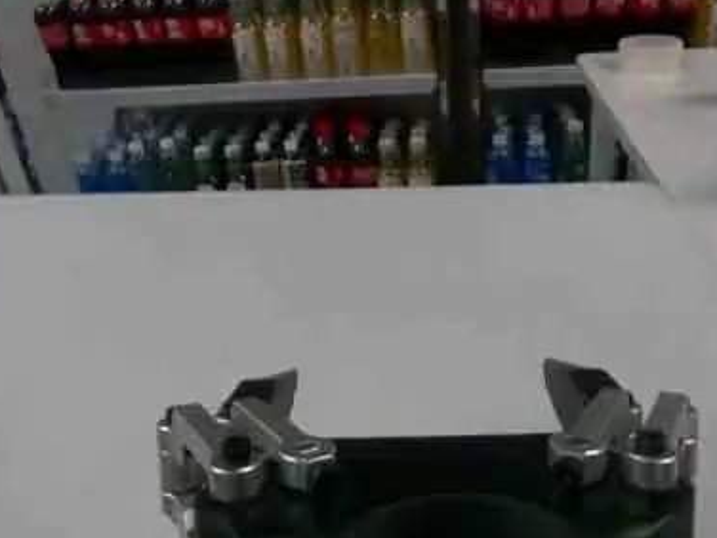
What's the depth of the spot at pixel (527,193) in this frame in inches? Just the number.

24.0

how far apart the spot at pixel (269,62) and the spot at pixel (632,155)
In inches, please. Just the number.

34.9

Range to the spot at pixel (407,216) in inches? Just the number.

23.3

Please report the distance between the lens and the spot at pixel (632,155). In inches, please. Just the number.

28.0

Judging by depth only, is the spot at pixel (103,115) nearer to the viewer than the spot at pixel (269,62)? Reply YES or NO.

NO

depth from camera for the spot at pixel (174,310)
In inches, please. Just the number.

19.3

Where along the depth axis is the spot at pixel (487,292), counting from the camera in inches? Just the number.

18.4

